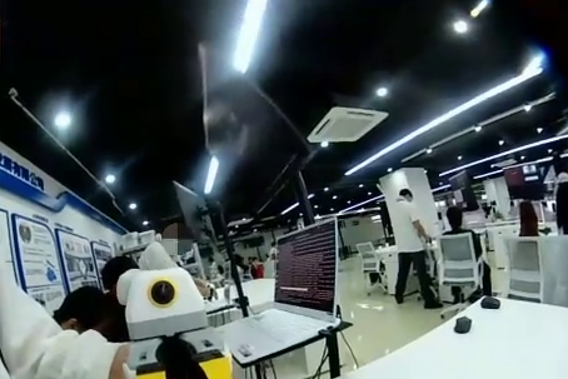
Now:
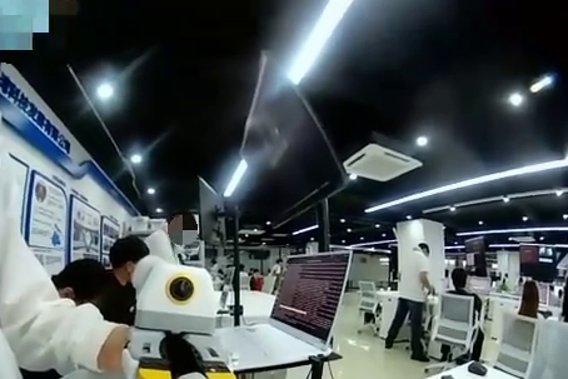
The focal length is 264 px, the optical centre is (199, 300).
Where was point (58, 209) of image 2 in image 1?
[46, 245]
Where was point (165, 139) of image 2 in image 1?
[133, 153]
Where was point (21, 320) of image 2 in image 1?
[30, 360]
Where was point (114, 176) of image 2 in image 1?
[93, 201]
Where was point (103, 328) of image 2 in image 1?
[108, 350]
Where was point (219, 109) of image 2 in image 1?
[178, 111]
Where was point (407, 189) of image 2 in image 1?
[380, 143]
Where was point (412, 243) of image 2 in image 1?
[396, 194]
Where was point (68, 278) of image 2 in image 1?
[69, 310]
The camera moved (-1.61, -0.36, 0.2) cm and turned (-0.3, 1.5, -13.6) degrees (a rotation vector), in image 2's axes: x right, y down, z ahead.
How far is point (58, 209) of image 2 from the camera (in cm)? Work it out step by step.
In image 1: (46, 245)
Lens distortion: too large to triangulate
Depth ~ 201.3 cm
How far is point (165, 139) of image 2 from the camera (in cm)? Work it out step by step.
In image 1: (133, 153)
Lens distortion: too large to triangulate
Depth ~ 280.0 cm
